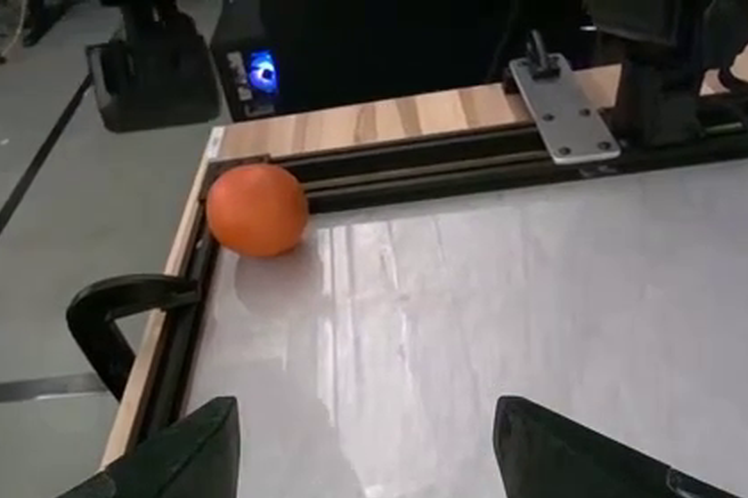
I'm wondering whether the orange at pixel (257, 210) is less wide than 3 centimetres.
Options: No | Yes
No

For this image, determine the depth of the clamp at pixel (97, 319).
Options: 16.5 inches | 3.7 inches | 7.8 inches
16.5 inches

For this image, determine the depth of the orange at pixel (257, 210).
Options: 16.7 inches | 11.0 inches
16.7 inches

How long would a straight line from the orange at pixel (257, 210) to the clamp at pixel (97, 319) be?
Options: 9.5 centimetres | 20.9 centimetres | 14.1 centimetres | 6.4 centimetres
14.1 centimetres

